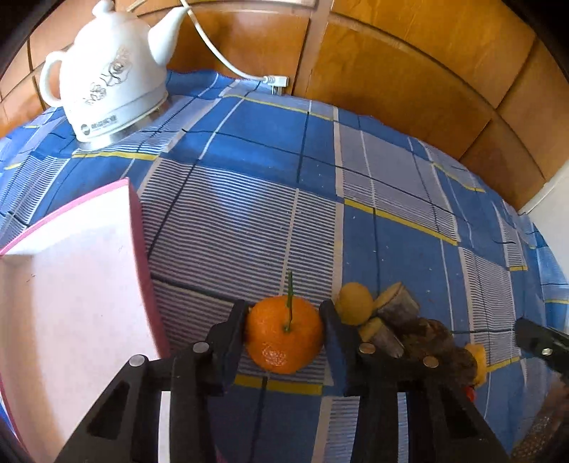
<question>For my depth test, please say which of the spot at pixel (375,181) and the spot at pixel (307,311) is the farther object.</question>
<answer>the spot at pixel (375,181)</answer>
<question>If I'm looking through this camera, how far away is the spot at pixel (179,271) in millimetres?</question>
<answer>133 millimeters</answer>
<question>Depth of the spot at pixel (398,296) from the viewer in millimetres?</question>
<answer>126 millimeters</answer>
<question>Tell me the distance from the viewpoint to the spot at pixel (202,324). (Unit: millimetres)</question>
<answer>121 millimeters</answer>
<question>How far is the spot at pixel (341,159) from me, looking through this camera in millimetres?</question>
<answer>224 millimeters</answer>
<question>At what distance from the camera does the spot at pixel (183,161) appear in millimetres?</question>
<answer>176 millimeters</answer>
